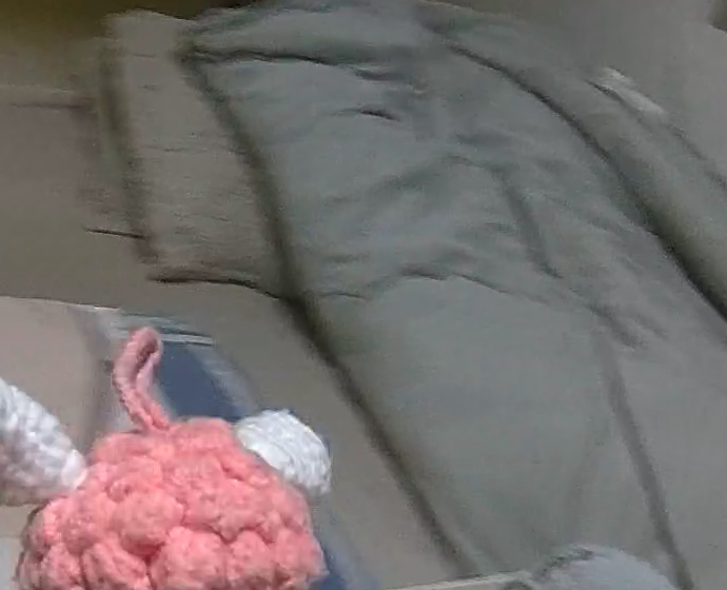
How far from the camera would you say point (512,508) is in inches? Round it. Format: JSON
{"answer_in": 20}

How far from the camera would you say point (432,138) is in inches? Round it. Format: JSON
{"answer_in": 31}

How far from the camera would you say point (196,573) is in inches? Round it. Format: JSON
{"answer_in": 4}

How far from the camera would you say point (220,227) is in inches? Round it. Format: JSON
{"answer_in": 30}

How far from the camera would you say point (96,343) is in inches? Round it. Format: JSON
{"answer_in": 21}

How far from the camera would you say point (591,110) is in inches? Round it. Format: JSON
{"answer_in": 33}

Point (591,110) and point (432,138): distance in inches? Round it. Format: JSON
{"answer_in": 8}

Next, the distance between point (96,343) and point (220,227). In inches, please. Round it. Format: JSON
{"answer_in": 10}

